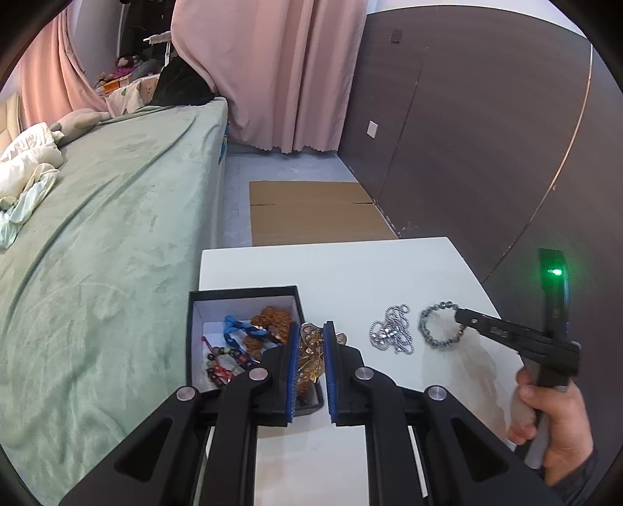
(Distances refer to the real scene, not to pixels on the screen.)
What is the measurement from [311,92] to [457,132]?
3.201ft

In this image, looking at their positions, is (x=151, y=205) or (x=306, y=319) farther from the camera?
(x=151, y=205)

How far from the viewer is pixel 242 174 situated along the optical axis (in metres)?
1.33

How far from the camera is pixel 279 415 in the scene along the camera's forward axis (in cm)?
6.0

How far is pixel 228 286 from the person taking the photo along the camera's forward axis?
0.28 meters

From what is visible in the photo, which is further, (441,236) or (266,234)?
(266,234)

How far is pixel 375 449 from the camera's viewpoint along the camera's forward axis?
1.70 inches

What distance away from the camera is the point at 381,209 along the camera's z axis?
122.9 cm

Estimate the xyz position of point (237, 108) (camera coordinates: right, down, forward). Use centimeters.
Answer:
(-45.7, -98.1, 119.2)

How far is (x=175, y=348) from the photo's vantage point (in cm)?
22.1

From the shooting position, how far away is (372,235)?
43.12 inches

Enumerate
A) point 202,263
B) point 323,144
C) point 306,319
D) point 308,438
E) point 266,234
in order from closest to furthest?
1. point 308,438
2. point 306,319
3. point 202,263
4. point 266,234
5. point 323,144

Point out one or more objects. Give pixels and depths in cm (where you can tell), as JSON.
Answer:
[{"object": "open black jewelry box", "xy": [194, 343], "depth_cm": 18.7}, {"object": "gold necklace", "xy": [311, 356]}, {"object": "flat cardboard sheet", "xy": [311, 210], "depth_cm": 116.2}, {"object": "dark wall", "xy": [486, 136], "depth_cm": 53.5}, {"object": "green cover", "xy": [97, 234]}]

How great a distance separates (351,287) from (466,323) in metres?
0.16

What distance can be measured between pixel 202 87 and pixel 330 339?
1.44 meters

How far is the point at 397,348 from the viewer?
25.8cm

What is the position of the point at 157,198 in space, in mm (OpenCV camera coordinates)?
(-301, -134, 385)

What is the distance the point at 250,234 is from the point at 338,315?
792 millimetres
